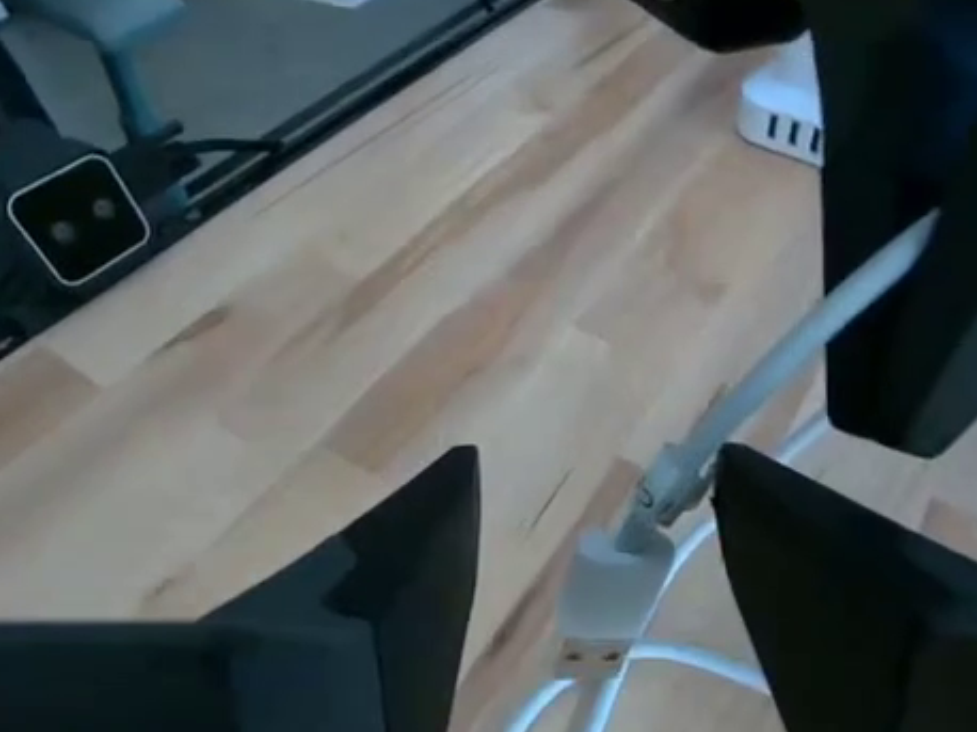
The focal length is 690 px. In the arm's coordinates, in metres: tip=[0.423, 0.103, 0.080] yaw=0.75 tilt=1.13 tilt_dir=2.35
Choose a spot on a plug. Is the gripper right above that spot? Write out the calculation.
Plug: pixel (606, 600)
Where the gripper would land: (600, 681)
Offset right in the image: about 0.000 m
Offset up in the image: about -0.018 m (as if seen from straight overhead; perspective puts the point's pixel above the landing spot)
Image right, in the arm's axes = (cos(yaw), sin(yaw)) = (cos(0.75), sin(0.75)) = (0.732, 0.682)
Image up, in the arm's axes = (-sin(yaw), cos(yaw)) = (-0.682, 0.732)
Move = offset right * image right + offset up * image up = 0.000 * (0.732, 0.682) + (-0.018) * (-0.682, 0.732) = (0.012, -0.013) m
New position = tip + move = (0.423, 0.103) + (0.012, -0.013) = (0.435, 0.090) m
Distance to move = sqrt(0.012^2 + (-0.013)^2) = 0.018 m
Lined up (within 0.02 m)? 0.018 < 0.02, so yes
